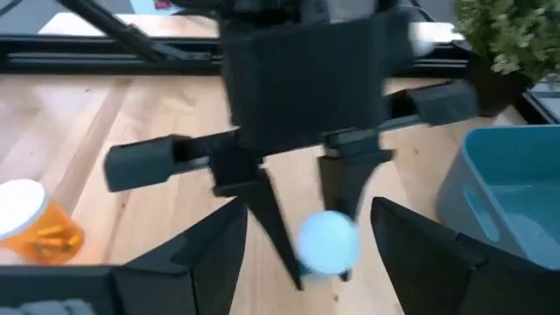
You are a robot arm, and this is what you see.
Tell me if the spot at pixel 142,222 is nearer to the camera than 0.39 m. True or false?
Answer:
true
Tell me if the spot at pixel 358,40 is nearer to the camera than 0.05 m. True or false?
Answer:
false
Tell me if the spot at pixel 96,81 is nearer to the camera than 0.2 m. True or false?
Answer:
false
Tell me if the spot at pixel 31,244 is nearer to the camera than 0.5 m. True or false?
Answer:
true
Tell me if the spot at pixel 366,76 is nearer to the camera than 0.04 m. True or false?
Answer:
false
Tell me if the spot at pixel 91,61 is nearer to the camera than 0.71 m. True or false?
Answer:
true
